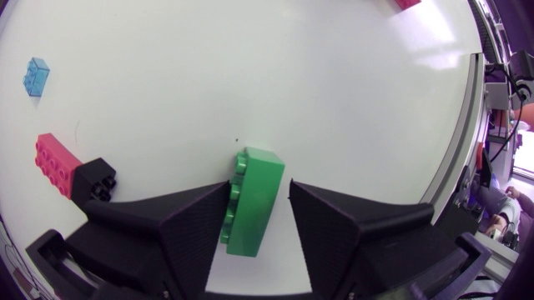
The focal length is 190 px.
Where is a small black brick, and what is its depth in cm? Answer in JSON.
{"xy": [98, 178], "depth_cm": 9.0}
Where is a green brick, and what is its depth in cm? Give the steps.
Location: (251, 209)
Edge pixels: (229, 198), (272, 207)
Span in the image = sqrt((272 - 229)^2 + (207 - 198)^2) = 44 px
Real span ≈ 2.0 cm
Depth = focal length * real span / span in the image = 190 * 2.0 / 44 = 8.6 cm
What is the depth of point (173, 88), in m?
0.11
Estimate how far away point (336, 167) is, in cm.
13.3
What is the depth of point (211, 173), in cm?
12.1
